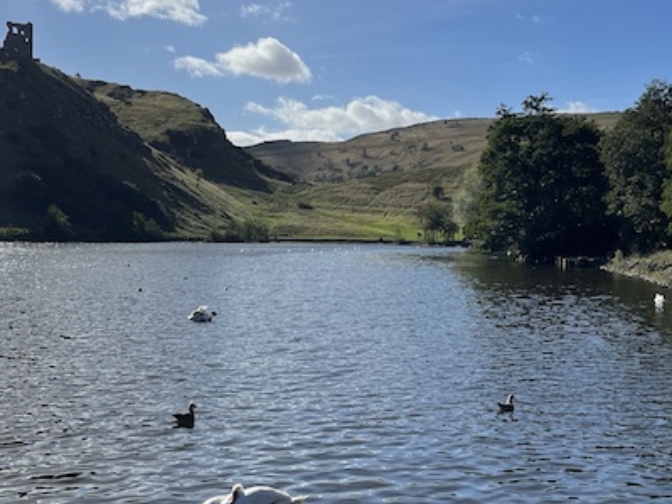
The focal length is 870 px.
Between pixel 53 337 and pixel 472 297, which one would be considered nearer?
pixel 53 337

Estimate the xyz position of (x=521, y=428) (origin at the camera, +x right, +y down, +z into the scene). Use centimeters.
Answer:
(576, 554, 2699)

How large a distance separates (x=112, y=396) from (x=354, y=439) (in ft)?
34.2

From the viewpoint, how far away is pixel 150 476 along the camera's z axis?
833 inches

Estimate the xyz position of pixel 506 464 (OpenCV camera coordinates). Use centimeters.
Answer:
(448, 562, 2282)

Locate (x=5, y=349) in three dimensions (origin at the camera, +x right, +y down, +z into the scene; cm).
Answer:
(-1607, 479, 4155)

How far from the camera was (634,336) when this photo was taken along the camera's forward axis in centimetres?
4805

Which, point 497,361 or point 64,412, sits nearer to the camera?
point 64,412

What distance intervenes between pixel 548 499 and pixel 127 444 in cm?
1167

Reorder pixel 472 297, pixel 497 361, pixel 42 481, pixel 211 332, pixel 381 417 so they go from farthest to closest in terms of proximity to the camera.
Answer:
pixel 472 297 > pixel 211 332 > pixel 497 361 > pixel 381 417 > pixel 42 481

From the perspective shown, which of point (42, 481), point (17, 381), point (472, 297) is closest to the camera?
point (42, 481)

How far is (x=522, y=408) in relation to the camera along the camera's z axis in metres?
30.0

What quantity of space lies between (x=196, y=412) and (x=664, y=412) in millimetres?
15841

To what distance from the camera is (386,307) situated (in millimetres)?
64909

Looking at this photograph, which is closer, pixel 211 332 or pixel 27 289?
pixel 211 332

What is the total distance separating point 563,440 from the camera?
84.2ft

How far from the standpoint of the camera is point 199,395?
3141 cm

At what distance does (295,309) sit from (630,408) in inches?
1442

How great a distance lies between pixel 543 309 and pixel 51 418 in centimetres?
4281

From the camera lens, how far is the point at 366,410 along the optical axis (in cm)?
2906

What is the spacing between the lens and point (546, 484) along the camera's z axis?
69.2ft

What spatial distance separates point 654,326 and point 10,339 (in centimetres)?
3690

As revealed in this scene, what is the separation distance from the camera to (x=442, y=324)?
54220 mm
